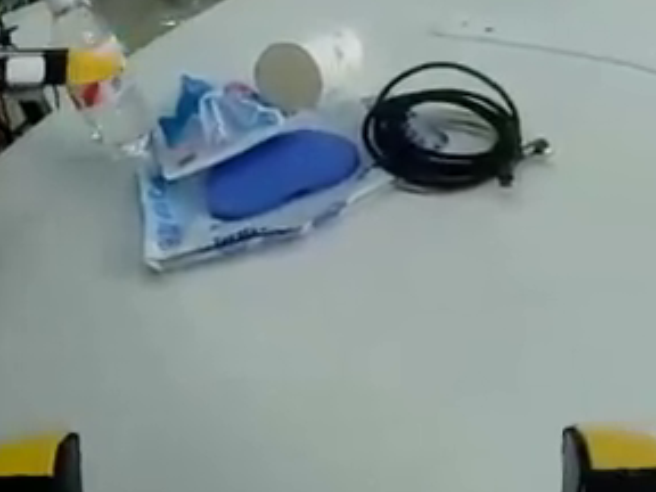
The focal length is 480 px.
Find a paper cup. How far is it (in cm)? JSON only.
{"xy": [299, 74], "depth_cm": 37.0}
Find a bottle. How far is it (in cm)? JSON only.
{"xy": [108, 96], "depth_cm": 37.4}
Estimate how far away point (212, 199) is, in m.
0.328
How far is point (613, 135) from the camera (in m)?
0.304
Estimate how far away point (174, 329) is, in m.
0.264
